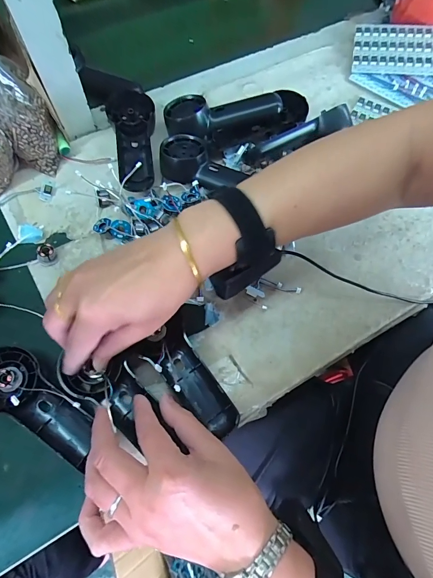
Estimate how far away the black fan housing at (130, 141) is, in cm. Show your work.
Edges: (129, 89), (134, 192)
Actual size ≈ 13.1 cm
Size in pixels = √((134 - 129)² + (192 - 89)²) = 103 px
Focal length ≈ 340 px
Depth = focal length × actual size / size in pixels = 340 × 13.1 / 103 = 43.2 cm
